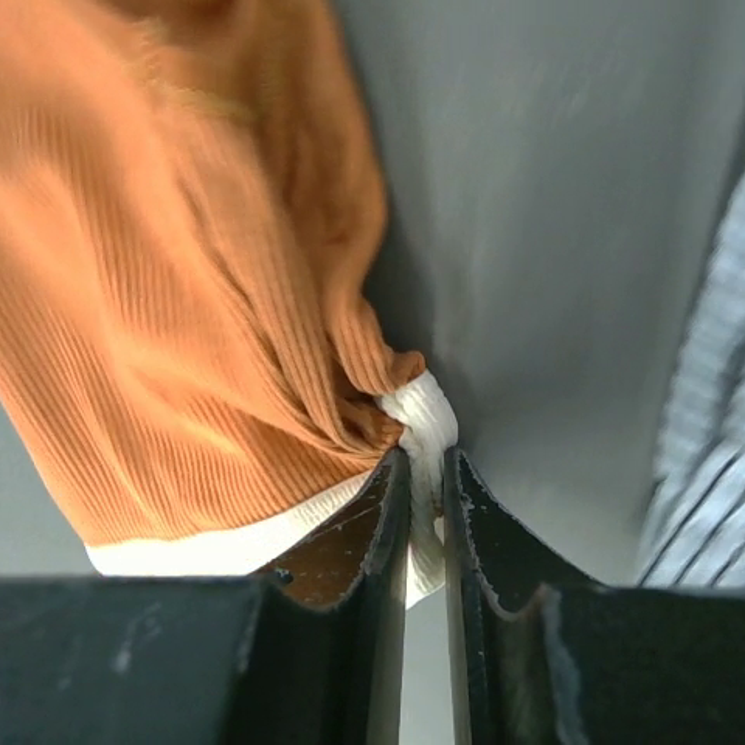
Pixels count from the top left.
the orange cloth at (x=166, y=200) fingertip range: 82 mm
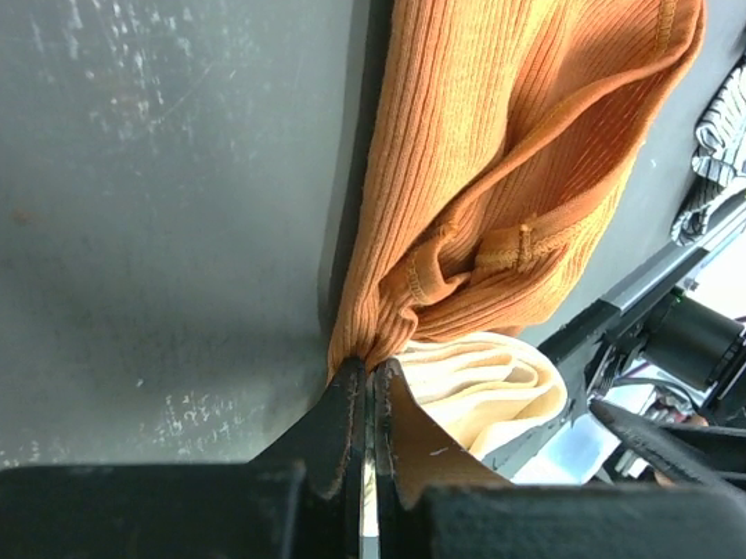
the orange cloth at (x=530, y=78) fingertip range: 84 mm
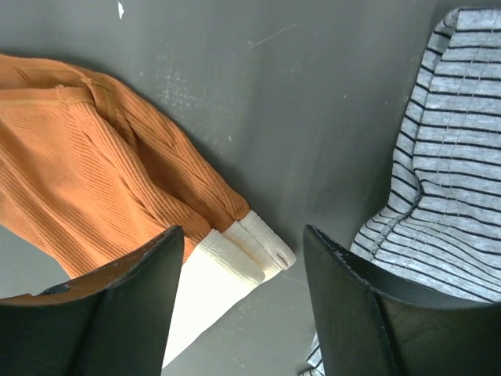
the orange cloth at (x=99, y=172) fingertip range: 83 mm
